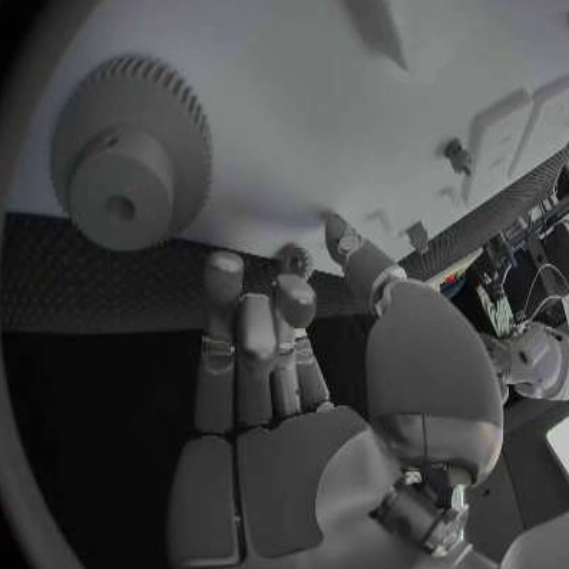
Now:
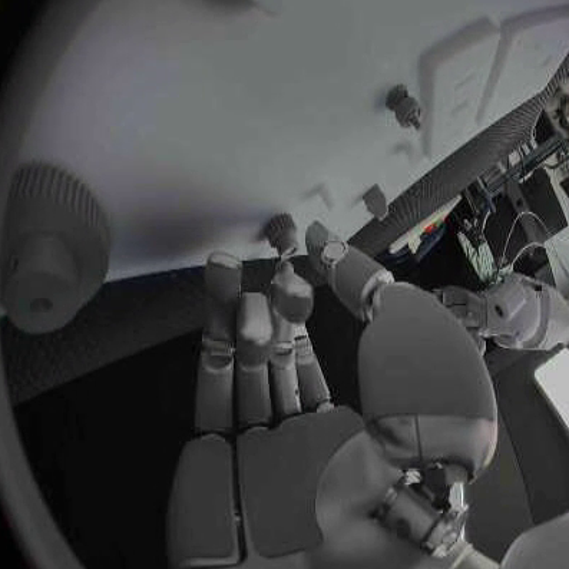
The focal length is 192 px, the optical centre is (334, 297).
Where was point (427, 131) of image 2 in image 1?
[469, 180]
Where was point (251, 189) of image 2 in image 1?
[333, 197]
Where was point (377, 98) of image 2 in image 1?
[438, 147]
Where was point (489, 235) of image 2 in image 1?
[510, 289]
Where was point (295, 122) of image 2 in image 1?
[383, 152]
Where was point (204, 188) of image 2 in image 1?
[302, 181]
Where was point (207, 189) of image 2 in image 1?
[303, 183]
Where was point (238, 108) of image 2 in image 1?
[352, 126]
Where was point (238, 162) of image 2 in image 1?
[335, 170]
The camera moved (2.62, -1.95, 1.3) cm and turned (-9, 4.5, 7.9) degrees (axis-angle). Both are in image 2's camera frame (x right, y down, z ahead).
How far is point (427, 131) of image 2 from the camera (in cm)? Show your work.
Match in image 1: (469, 180)
Lens distortion: too large to triangulate
Depth ≈ 11.5 cm
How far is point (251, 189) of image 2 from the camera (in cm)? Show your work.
Match in image 1: (333, 197)
Lens distortion: too large to triangulate
Depth ≈ 8.7 cm
